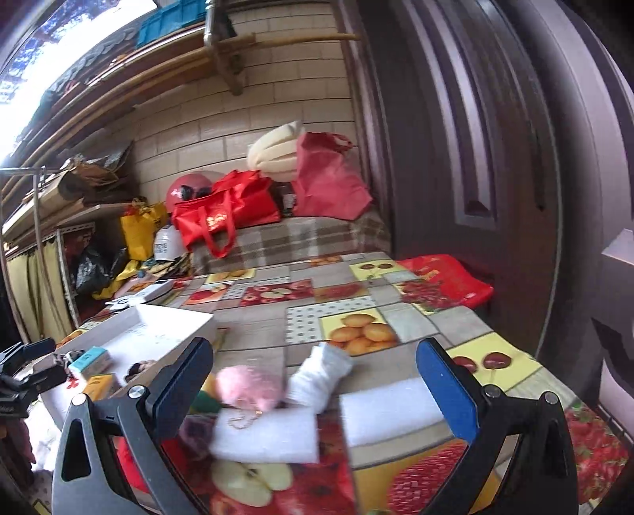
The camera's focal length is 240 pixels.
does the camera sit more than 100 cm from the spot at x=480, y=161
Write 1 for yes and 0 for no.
0

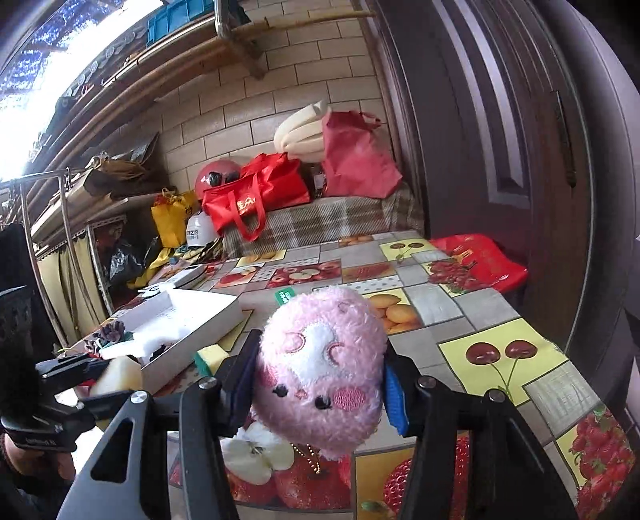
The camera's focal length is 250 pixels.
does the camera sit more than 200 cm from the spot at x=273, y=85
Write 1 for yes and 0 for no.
0

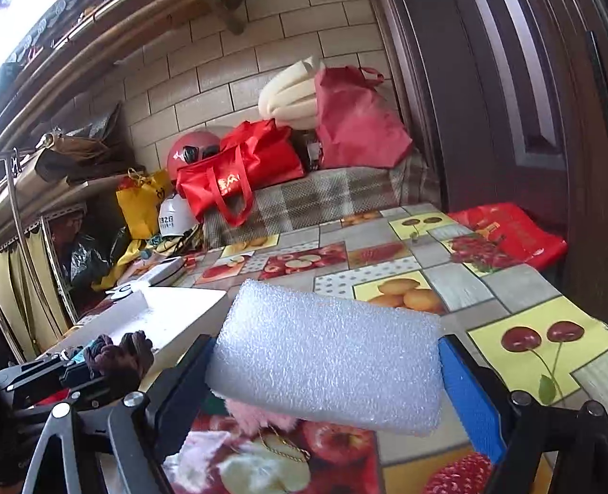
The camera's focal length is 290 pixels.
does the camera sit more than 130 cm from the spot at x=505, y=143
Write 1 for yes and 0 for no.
0

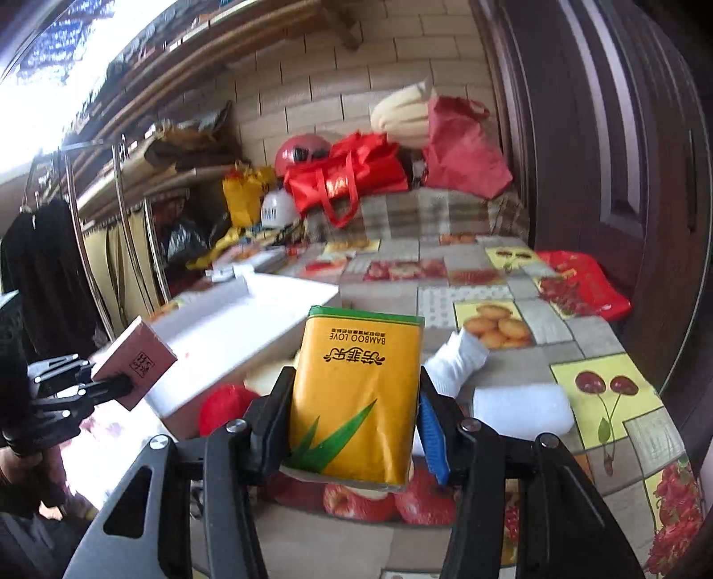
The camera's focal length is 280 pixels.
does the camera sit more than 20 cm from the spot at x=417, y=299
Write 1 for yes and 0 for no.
1

